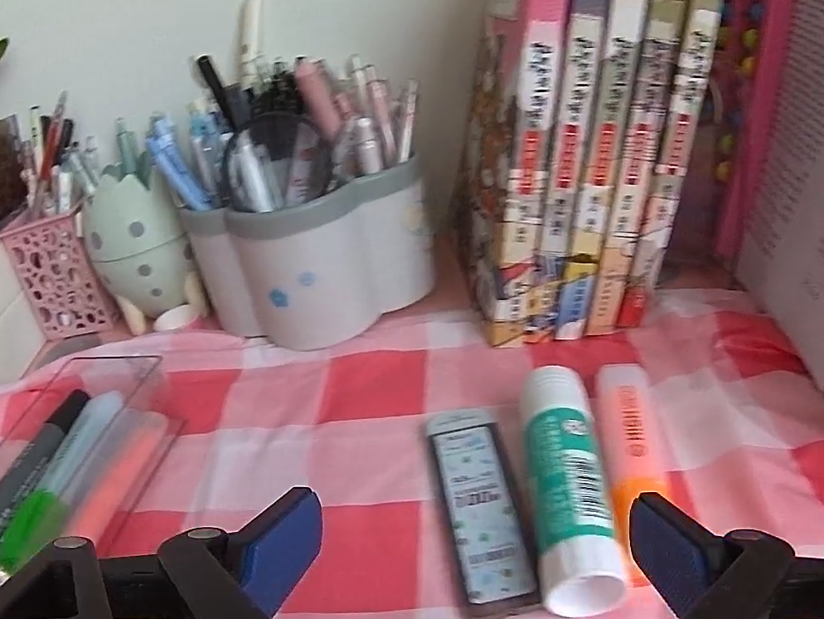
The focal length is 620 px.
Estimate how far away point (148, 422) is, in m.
0.288
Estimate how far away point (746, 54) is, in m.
0.320
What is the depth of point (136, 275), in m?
0.358
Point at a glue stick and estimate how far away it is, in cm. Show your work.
Position in the image: (569, 480)
Endpoints: (529, 497), (606, 485)
Size in pixels = √((606 − 529)² + (497 − 485)²) = 78 px
Actual size ≈ 2.9 cm
Distance from the camera = focal length × actual size ÷ size in pixels = 620 × 2.9 ÷ 78 = 23.1 cm
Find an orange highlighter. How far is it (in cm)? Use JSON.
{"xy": [635, 455], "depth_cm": 24.8}
